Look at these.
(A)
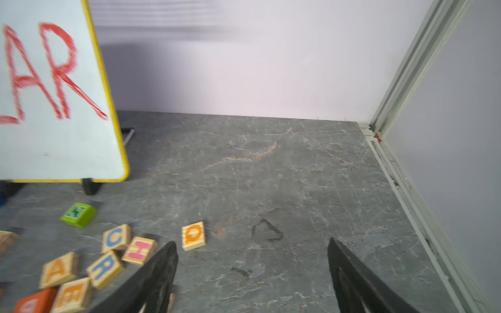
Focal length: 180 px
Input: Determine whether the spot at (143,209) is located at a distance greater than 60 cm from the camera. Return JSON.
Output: {"value": false}
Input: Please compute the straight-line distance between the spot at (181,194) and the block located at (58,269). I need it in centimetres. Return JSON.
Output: {"value_cm": 17.3}
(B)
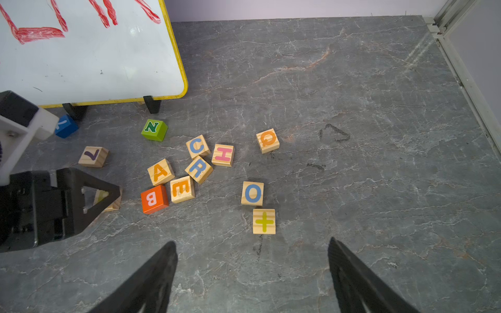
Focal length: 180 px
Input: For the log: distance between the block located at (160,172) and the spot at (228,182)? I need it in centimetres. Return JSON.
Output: {"value_cm": 10.4}
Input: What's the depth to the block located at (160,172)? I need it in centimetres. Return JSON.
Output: {"value_cm": 27.0}
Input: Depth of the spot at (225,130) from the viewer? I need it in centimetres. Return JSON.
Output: {"value_cm": 30.8}
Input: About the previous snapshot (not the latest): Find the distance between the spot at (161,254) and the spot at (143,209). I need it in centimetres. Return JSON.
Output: {"value_cm": 26.5}
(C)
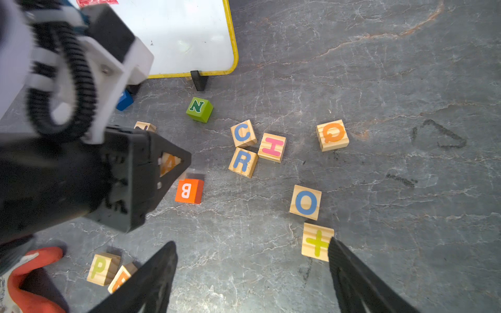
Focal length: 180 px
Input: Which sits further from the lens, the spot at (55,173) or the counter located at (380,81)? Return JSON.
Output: {"value": "counter located at (380,81)"}
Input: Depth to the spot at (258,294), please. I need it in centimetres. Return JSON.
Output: {"value_cm": 18.9}
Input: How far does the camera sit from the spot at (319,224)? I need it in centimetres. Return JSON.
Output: {"value_cm": 19.6}
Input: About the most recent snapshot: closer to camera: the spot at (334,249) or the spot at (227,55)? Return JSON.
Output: {"value": "spot at (334,249)"}
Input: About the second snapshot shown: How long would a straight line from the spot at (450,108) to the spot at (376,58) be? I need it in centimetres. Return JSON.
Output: {"value_cm": 15.0}
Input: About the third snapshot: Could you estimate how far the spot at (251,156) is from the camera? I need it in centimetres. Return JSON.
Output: {"value_cm": 22.5}
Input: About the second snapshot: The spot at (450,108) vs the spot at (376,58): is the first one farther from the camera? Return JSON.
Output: {"value": false}
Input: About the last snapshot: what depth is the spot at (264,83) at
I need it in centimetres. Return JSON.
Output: {"value_cm": 27.5}
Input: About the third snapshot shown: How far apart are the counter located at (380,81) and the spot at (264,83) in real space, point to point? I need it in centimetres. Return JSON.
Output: {"value_cm": 15.7}
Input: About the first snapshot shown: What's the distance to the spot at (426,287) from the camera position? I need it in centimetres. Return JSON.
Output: {"value_cm": 22.6}
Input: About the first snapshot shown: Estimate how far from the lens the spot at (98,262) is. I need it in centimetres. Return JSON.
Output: {"value_cm": 23.7}
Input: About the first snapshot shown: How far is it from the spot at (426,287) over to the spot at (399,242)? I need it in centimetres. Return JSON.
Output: {"value_cm": 5.2}
